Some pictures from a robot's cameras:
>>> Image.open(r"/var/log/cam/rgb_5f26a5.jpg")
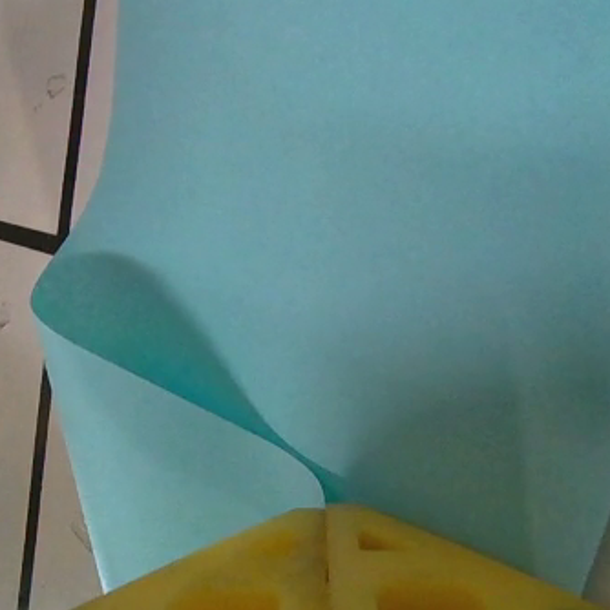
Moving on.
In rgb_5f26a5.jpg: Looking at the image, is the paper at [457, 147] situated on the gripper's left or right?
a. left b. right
b
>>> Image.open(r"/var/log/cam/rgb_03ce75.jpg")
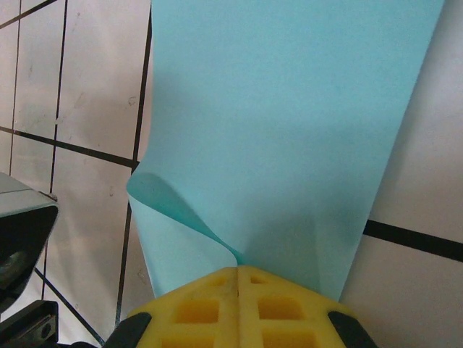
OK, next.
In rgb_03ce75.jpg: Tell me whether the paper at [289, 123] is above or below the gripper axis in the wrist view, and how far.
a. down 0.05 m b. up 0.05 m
b
